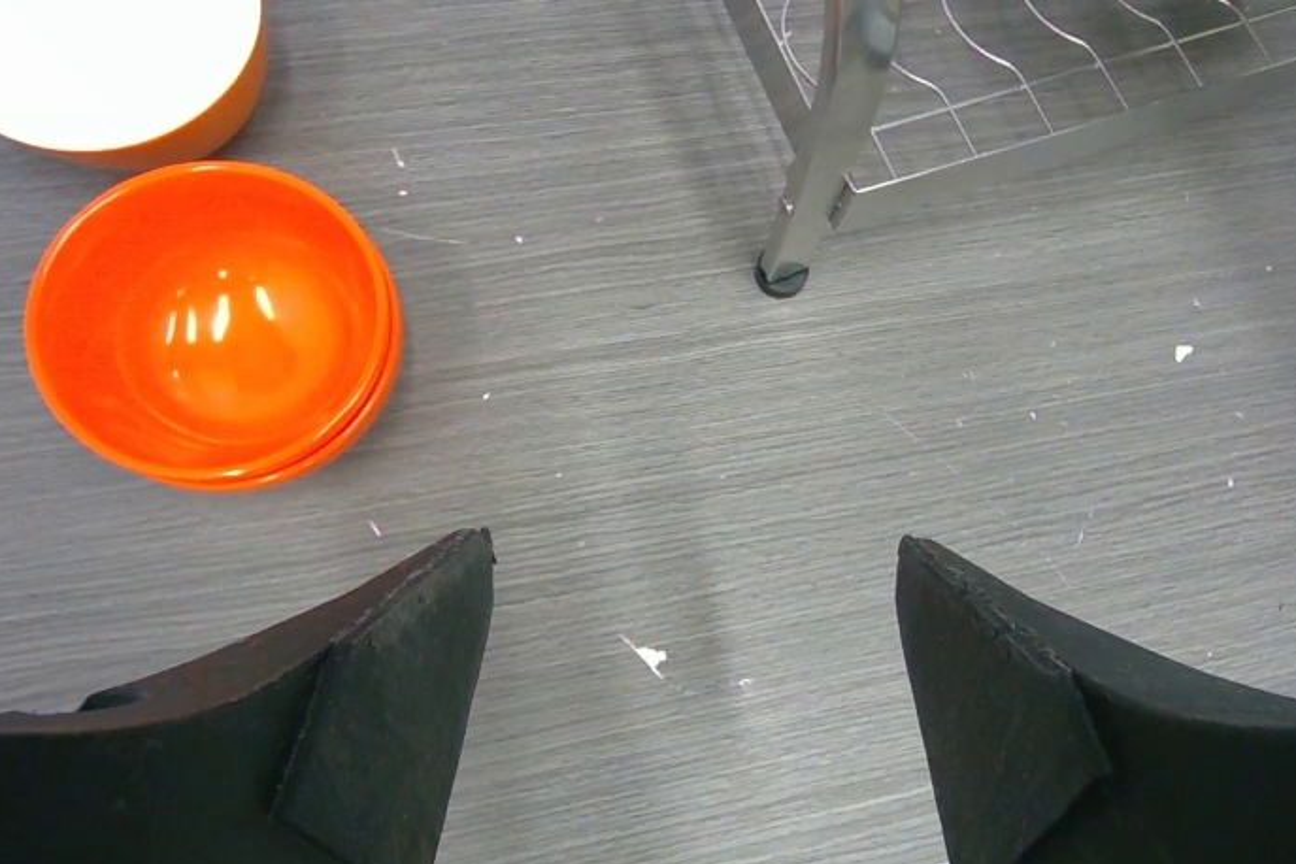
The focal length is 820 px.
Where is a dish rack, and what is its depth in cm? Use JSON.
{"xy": [942, 95], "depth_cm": 39.3}
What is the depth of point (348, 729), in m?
0.09
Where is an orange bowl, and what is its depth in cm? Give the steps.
Pixel: (208, 325)
Edges: (210, 163), (210, 480)
Apparent size = 480 - 163 = 317 px
Real size ≈ 10.9 cm
Depth = focal length * real size / apparent size = 820 * 10.9 / 317 = 28.2 cm
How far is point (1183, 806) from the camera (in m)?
0.06
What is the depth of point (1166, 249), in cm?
38.6
